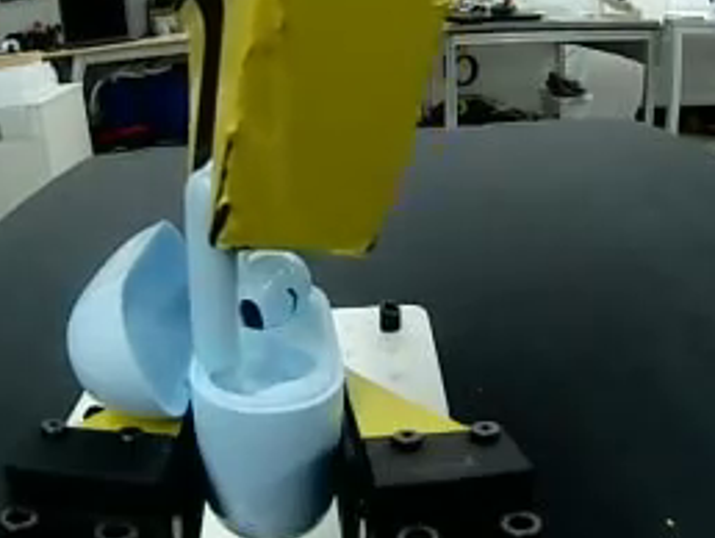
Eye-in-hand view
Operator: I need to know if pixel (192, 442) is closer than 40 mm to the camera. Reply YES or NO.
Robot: NO
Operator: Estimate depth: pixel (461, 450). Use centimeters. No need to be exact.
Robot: 9
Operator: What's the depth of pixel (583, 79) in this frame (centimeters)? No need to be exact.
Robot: 286
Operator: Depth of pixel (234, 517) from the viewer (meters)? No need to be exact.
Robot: 0.10
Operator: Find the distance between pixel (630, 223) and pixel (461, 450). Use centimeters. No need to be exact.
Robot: 37
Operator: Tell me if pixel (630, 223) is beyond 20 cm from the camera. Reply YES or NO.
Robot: YES
